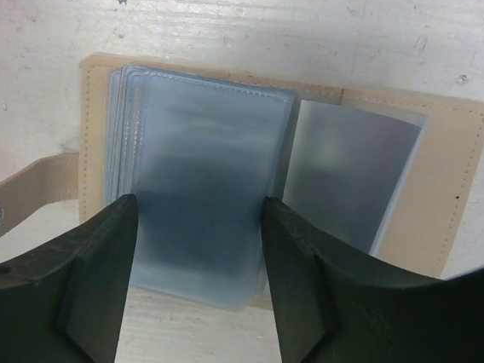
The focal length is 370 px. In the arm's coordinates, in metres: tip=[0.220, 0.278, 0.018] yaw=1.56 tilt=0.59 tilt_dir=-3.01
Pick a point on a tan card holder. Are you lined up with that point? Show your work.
Tan card holder: at (64, 177)
Spot straight below the gripper: (198, 203)
Error right in the image ~ -0.060 m
Error up in the image ~ 0.005 m
Image right, in the arm's axes = (cos(yaw), sin(yaw)) = (cos(1.56), sin(1.56)) = (0.011, 1.000)
Image up, in the arm's axes = (-sin(yaw), cos(yaw)) = (-1.000, 0.011)
Move = error right * image right + error up * image up = -0.060 * (0.011, 1.000) + 0.005 * (-1.000, 0.011) = (-0.006, -0.060) m
Goal = tip + move = (0.220, 0.278) + (-0.006, -0.060) = (0.214, 0.218) m
Length of the move = sqrt((-0.006)**2 + (-0.060)**2) = 0.060 m
Lined up (within 0.02 m)? 0.060 >= 0.02, so no
